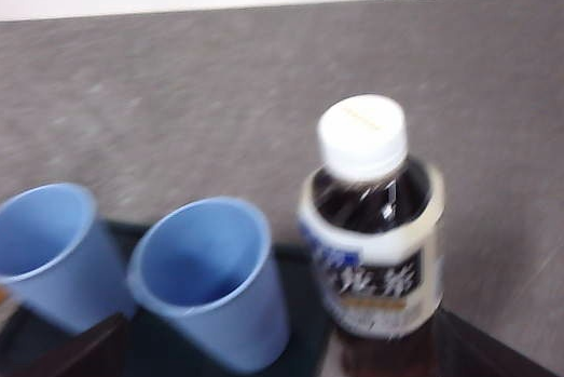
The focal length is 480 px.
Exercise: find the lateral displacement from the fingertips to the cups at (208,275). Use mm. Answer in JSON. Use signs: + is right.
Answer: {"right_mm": -51}
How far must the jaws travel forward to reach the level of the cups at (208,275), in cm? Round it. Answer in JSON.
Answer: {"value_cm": 20}
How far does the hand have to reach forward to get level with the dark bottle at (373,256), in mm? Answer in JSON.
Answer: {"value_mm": 65}
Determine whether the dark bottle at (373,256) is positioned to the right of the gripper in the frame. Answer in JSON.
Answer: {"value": true}
